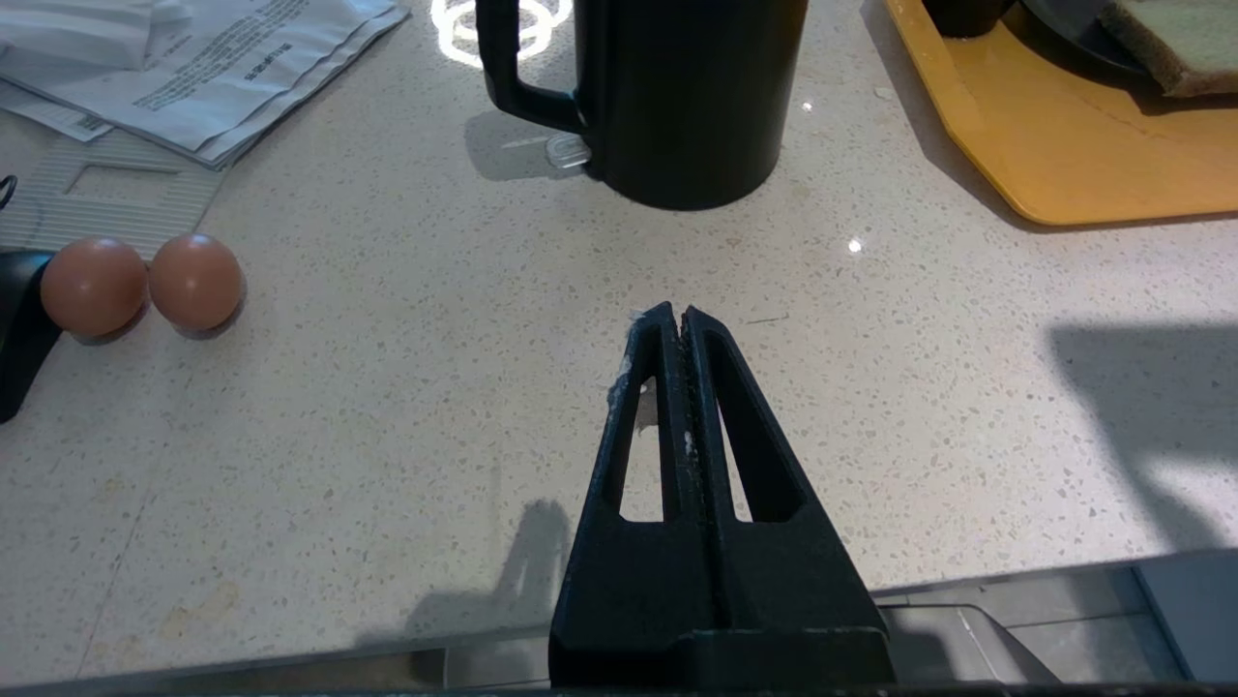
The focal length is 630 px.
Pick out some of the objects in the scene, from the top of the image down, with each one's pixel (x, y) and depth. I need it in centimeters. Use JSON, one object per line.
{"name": "white printed paper", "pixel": [205, 74], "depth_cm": 46.3}
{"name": "black plastic part", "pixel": [519, 88], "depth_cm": 34.8}
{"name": "black mug", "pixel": [682, 105], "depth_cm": 33.9}
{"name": "white printed paper", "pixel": [80, 126], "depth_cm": 43.2}
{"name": "yellow tray", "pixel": [1063, 140], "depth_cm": 43.0}
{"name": "white printed paper", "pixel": [226, 147], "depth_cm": 41.5}
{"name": "white ribbed plastic panel", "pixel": [43, 213], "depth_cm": 40.1}
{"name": "brown egg", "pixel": [196, 282], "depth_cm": 33.8}
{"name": "brown egg", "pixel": [92, 287], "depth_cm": 33.6}

